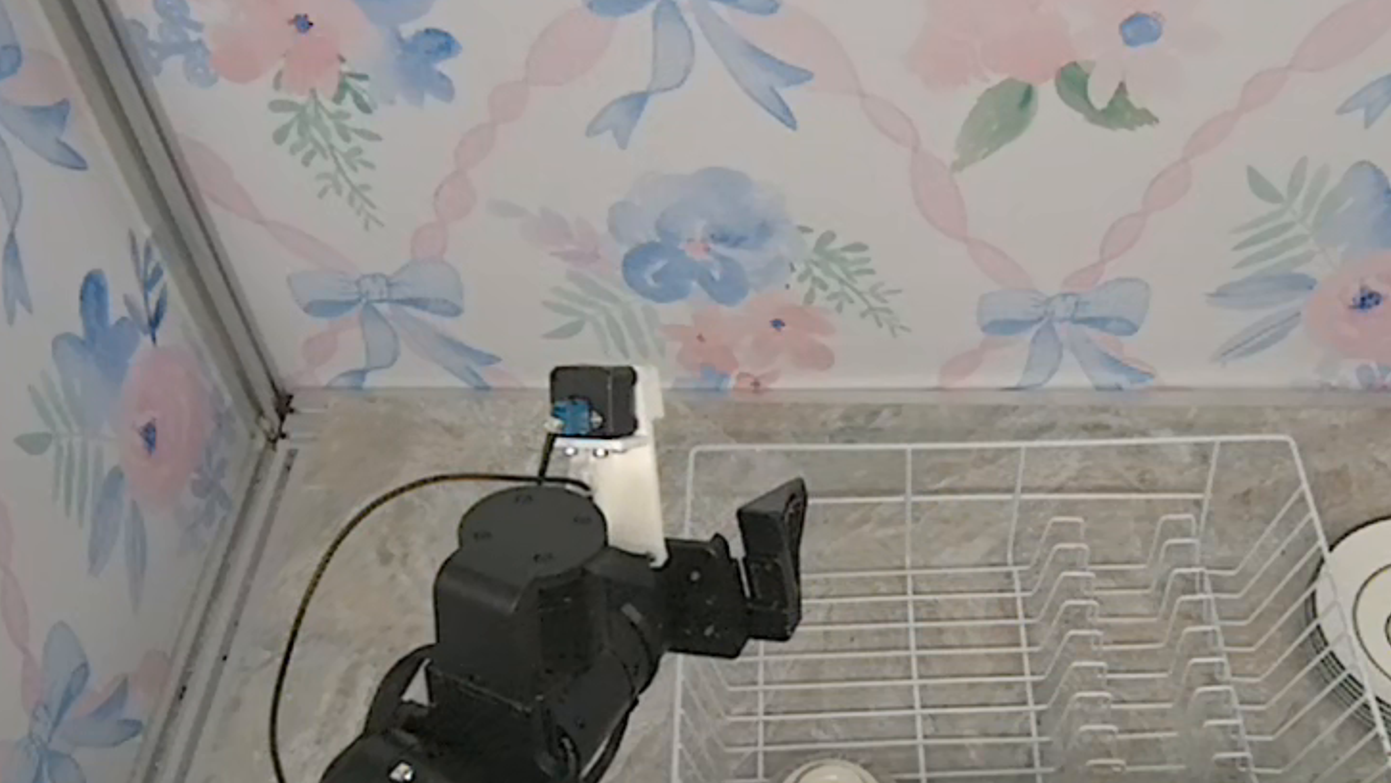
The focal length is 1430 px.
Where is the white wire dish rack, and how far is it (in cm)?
(1127, 641), 108.1 cm
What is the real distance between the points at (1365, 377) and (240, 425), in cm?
98.7
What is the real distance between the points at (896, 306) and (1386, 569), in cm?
44.4
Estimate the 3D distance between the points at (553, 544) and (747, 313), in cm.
67.9
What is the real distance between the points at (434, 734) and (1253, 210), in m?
0.80
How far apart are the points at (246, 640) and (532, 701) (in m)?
0.65
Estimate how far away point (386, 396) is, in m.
1.24
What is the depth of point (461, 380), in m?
1.25
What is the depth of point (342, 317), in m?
1.20
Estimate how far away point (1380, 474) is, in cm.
118.0
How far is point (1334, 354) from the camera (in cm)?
124.1
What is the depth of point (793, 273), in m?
1.17
